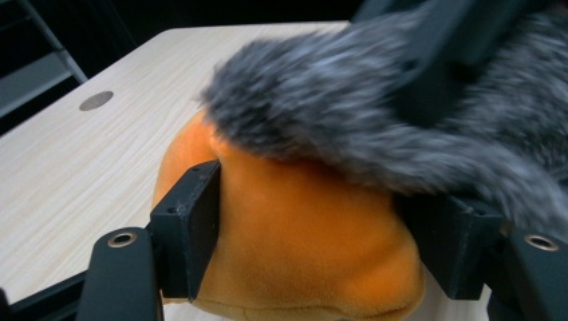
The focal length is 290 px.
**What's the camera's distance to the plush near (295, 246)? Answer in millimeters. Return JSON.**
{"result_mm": 79}

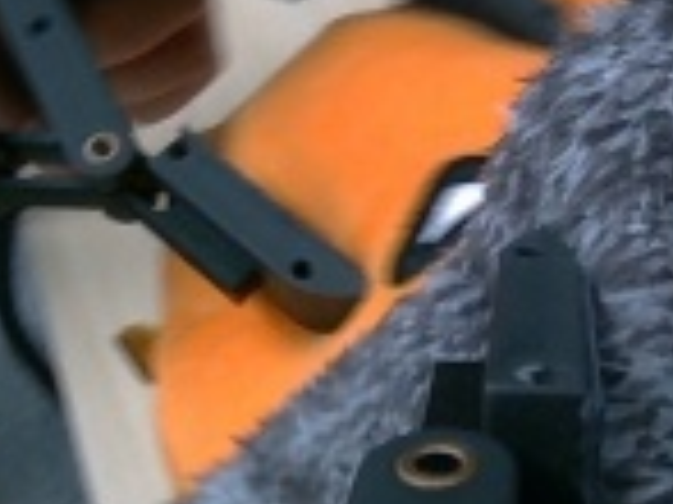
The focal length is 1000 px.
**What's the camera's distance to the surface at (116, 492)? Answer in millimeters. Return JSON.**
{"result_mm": 259}

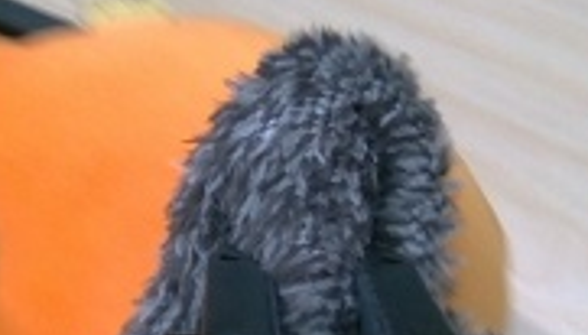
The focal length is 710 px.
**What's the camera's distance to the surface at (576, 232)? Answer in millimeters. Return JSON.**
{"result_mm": 235}

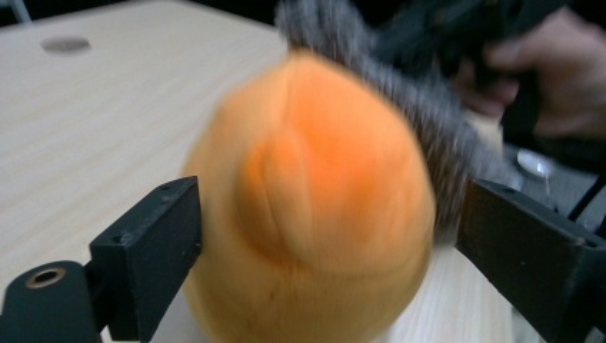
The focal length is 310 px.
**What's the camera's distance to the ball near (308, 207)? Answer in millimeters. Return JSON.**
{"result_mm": 93}

